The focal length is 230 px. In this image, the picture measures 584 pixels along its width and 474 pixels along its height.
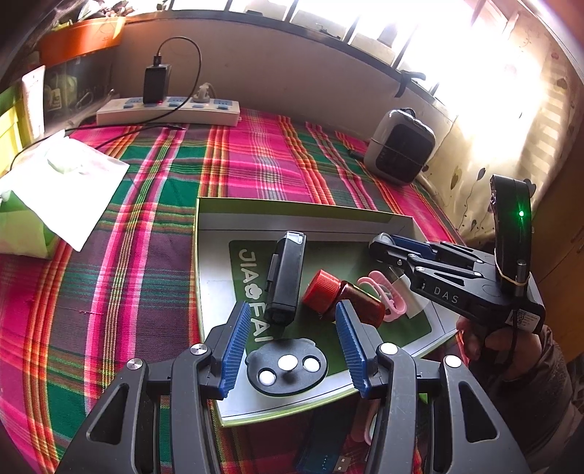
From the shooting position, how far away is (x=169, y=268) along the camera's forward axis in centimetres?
14.9

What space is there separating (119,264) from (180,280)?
5.4cm

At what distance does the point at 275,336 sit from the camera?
0.472ft

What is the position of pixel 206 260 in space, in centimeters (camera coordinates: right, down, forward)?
(-6.5, 1.0, 16.2)

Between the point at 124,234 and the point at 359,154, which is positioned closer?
the point at 124,234

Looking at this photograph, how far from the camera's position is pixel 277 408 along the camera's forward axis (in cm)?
11.2

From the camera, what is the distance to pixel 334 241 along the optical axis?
0.738 feet

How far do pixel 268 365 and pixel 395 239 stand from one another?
0.181 m

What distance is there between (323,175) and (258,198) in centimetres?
12.5

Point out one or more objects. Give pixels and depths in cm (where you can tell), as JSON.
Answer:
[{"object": "pink clip", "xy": [383, 295]}, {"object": "black round disc", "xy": [287, 366], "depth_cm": 11.2}]

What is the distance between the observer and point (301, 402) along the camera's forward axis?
119 millimetres

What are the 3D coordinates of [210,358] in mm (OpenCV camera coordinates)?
(-31, 42, 74)

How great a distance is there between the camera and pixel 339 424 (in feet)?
0.381

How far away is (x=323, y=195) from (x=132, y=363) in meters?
0.261

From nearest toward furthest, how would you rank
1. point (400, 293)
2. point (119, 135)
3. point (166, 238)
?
point (166, 238) → point (400, 293) → point (119, 135)

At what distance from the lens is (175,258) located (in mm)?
155

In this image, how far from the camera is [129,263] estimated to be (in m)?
0.138

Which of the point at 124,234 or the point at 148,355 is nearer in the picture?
the point at 148,355
